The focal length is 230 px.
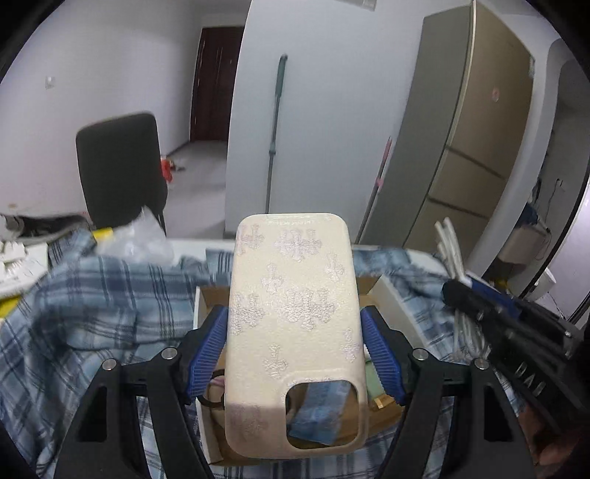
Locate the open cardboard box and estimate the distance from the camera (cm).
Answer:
(369, 286), 30.6 cm

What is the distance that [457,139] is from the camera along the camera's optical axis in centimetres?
67.4

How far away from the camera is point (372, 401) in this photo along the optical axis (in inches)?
7.11

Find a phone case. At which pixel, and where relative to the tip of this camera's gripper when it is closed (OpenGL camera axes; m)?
(295, 324), offset (0.001, -0.004, 0.020)

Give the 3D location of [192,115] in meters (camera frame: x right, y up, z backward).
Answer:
(-1.744, 2.271, -3.076)

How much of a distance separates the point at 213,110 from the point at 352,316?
4006 millimetres

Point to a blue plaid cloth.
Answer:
(92, 302)

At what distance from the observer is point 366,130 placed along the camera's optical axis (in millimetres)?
1108

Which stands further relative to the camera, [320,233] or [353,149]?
[353,149]

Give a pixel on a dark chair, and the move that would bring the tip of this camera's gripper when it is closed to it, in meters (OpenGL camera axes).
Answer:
[118,170], offset (-0.672, 0.335, -0.500)

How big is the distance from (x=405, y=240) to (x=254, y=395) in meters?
1.104

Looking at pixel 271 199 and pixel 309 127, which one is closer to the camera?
pixel 309 127

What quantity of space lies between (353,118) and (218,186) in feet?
5.324

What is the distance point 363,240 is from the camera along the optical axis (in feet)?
5.174

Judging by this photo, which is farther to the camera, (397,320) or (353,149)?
(353,149)

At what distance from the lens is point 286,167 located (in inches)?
48.49

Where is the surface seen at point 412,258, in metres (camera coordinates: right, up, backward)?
(0.244, -0.021, -0.426)

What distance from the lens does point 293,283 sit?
12.2 centimetres

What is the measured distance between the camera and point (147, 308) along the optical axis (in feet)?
0.655

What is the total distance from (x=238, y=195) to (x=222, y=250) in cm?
107.1

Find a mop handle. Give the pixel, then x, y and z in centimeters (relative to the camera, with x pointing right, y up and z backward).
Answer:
(274, 129), at (-10.6, 63.2, -107.6)

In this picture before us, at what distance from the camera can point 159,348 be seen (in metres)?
0.194
